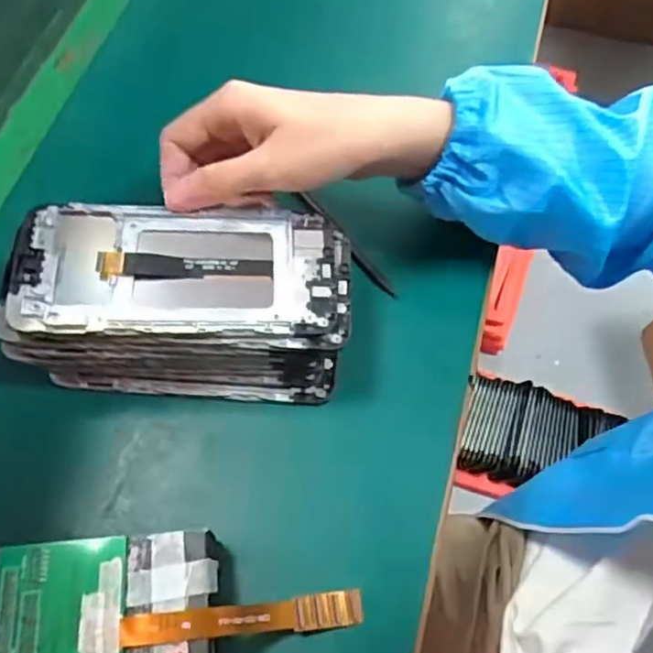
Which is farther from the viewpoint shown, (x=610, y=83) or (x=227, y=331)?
(x=610, y=83)

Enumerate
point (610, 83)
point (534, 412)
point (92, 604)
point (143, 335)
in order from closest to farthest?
point (92, 604) < point (143, 335) < point (534, 412) < point (610, 83)

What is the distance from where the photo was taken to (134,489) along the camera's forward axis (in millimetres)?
350

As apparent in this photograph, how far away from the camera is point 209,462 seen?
0.35 meters

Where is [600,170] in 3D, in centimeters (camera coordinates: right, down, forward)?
(14.7, -8.4, 35.5)

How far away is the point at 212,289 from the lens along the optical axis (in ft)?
1.11

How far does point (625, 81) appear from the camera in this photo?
1.60 metres

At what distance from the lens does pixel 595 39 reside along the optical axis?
151.6 centimetres

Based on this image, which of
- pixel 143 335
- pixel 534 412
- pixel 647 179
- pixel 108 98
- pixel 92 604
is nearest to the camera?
pixel 92 604

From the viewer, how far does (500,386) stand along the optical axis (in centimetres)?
110.9

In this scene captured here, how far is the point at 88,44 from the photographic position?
1.637 ft

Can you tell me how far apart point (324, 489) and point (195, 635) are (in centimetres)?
10.7

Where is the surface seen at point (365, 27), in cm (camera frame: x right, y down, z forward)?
(5.5, -41.6, 93.2)

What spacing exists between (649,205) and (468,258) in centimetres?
10.7

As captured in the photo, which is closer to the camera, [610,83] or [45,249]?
[45,249]

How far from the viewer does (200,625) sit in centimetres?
28.3

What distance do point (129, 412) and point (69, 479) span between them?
0.05 m

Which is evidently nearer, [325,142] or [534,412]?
[325,142]

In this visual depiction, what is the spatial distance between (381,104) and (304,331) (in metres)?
0.12

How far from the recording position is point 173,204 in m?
0.35

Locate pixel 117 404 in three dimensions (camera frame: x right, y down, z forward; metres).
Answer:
(-0.115, 0.043, 0.363)

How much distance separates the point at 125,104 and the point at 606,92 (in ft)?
4.35

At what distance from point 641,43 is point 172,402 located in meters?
1.62
